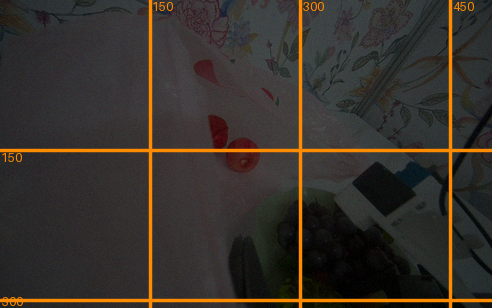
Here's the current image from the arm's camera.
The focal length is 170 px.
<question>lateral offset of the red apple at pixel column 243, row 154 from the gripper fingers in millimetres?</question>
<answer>2 millimetres right.</answer>
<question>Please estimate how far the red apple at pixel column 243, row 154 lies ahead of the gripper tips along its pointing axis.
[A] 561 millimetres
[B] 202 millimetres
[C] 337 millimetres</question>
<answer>[B]</answer>
